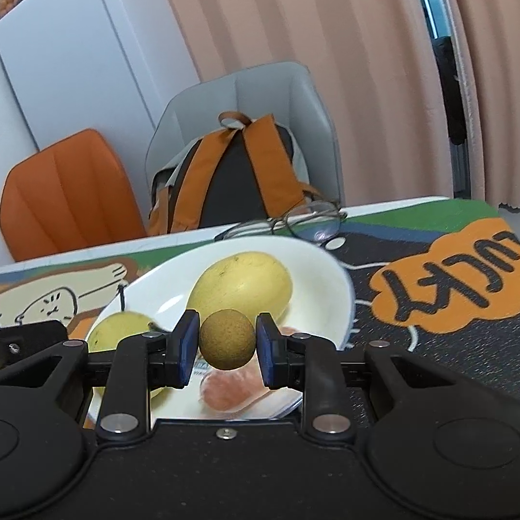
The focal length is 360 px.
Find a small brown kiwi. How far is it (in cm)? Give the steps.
Location: (228, 337)
Edge pixels: (227, 309), (227, 370)
Span in the image = 370 - 309 = 61 px
True span: about 2.3 cm
Depth = focal length * true span / span in the image = 360 * 2.3 / 61 = 13.6 cm
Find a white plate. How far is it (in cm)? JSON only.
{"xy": [322, 305], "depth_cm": 23.5}
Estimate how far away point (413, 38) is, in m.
1.078
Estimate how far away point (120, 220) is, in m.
1.067
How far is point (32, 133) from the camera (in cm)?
115.3
